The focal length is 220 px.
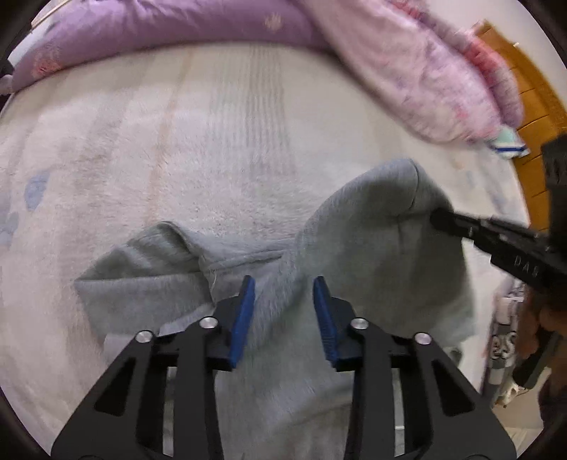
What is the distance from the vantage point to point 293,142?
0.25m

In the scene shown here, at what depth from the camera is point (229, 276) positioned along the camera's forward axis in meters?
0.17

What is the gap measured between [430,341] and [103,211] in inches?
10.48

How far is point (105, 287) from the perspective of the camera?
0.14m

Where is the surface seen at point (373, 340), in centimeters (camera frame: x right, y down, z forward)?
(3.2, 4.1, 6.6)

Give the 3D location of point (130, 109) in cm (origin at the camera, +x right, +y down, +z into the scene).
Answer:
(-19.8, -15.3, 19.9)

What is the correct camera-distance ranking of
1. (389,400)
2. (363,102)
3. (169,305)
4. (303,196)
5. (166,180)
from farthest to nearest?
(363,102) → (303,196) → (166,180) → (169,305) → (389,400)

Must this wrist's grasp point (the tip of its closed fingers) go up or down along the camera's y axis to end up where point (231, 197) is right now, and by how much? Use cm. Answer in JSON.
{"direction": "up", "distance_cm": 6.5}

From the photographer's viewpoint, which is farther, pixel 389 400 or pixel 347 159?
pixel 347 159

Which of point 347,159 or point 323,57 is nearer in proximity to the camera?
point 347,159

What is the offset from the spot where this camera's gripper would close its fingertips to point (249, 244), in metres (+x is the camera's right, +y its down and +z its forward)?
(-0.030, -0.020, 0.059)

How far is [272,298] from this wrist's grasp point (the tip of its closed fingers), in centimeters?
1.2

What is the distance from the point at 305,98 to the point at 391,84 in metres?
0.19

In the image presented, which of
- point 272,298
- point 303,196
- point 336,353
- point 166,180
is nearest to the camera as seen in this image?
point 336,353

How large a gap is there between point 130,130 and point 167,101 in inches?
2.42

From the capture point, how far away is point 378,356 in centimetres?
5.8

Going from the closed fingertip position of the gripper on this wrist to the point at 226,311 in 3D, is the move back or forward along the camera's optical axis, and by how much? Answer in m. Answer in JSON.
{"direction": "back", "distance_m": 0.043}

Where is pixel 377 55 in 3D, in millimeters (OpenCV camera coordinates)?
(177, -326, 285)

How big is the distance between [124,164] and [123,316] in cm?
15.5

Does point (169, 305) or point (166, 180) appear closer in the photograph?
point (169, 305)

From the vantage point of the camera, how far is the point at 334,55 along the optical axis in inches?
12.50

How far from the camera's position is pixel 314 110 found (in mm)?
274

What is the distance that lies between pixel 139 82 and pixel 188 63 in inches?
3.25

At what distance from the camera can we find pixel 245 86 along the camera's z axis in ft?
0.83

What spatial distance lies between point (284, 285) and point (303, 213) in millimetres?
105

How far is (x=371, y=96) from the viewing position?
1.093ft

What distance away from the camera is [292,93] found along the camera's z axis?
0.27 meters
